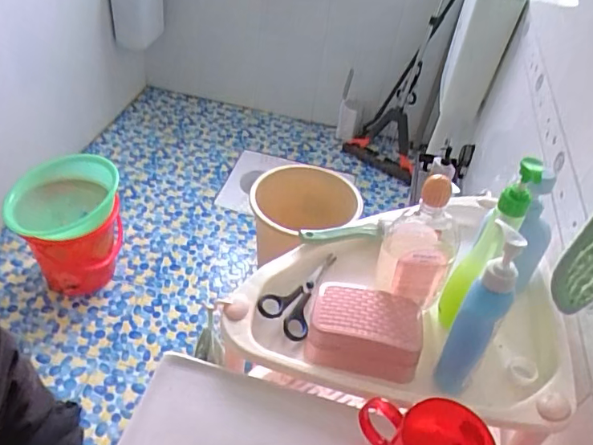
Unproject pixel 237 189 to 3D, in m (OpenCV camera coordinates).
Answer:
(-0.245, -0.136, 2.145)

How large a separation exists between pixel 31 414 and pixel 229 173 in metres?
1.948

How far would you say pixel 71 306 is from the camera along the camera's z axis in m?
1.644

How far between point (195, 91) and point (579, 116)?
183.8 centimetres

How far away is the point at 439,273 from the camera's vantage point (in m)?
0.640

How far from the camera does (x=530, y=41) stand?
49.45 inches

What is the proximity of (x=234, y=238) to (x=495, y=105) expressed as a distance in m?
0.996

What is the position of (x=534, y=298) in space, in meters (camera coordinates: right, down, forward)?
(0.326, 0.104, 0.727)

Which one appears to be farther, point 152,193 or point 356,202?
point 152,193

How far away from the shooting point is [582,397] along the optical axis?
1.991 feet

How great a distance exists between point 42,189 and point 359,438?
127.3 centimetres

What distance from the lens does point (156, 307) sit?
169.7 cm

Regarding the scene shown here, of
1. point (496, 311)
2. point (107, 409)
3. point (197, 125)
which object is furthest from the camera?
point (197, 125)

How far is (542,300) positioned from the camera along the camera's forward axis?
2.346 ft

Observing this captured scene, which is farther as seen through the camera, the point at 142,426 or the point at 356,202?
the point at 356,202

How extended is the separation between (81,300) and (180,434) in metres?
1.272

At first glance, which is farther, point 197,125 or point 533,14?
point 197,125

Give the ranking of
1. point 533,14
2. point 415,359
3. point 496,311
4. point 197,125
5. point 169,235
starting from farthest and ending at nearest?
point 197,125 → point 169,235 → point 533,14 → point 415,359 → point 496,311

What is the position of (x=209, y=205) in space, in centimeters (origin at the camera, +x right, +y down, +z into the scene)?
(-35.2, -7.0, 208.0)

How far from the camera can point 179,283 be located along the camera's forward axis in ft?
5.851

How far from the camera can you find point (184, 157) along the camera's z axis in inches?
88.69

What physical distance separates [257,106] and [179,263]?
0.921m

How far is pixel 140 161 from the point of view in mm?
2213
